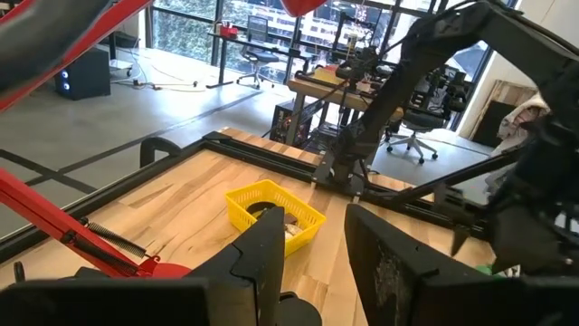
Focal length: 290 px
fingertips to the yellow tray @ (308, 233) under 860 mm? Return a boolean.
True
